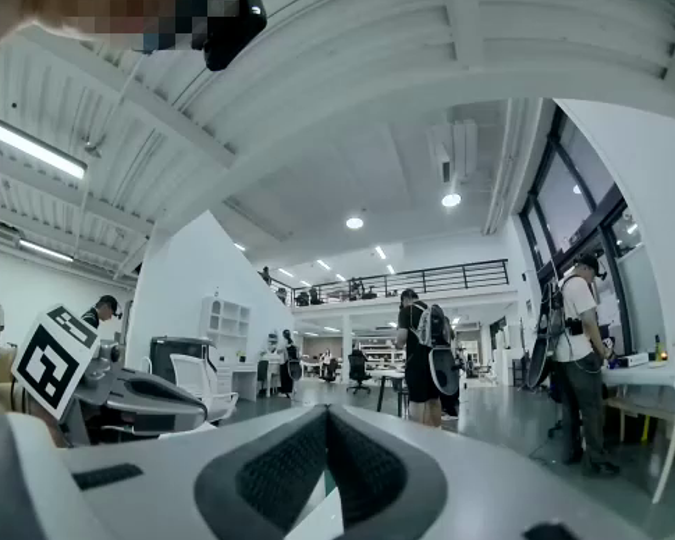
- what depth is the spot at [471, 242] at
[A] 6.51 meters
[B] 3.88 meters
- A
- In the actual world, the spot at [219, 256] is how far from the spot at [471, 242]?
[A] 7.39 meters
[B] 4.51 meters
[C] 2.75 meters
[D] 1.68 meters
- A
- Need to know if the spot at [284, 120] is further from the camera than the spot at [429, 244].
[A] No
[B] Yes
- A
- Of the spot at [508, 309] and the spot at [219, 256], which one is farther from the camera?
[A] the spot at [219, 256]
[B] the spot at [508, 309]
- B
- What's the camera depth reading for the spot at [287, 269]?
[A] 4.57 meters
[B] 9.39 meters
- B
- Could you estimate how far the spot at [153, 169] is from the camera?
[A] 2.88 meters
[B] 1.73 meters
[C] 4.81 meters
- B
